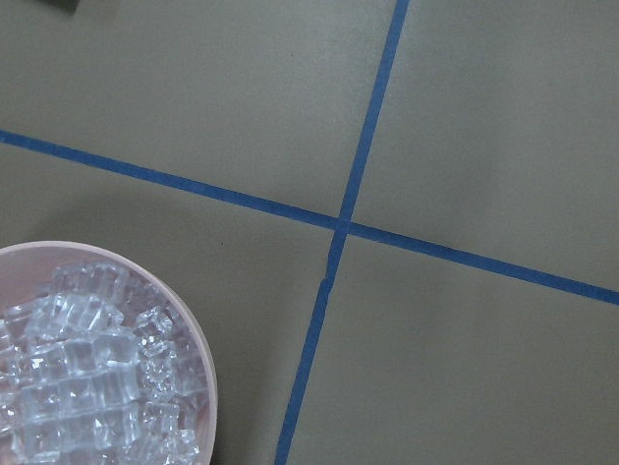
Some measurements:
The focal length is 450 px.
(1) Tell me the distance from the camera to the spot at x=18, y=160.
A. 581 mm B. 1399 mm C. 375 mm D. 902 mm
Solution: C
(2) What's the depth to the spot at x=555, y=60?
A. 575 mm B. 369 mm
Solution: B
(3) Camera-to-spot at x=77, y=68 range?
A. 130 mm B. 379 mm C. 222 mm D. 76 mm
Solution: B
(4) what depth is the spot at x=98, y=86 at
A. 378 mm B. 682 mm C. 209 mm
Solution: A
